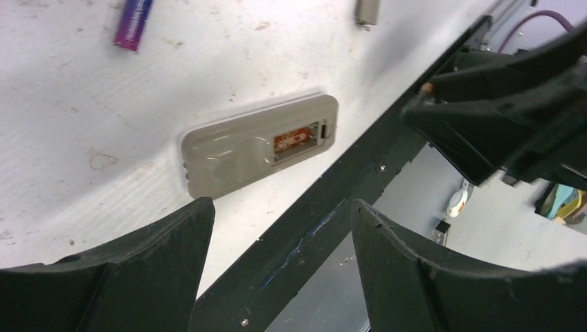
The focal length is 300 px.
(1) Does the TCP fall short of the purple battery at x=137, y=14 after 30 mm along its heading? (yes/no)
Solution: Yes.
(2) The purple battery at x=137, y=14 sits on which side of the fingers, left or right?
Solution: left
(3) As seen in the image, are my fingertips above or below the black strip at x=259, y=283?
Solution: Above.
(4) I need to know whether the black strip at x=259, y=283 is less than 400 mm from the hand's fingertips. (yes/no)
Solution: Yes.
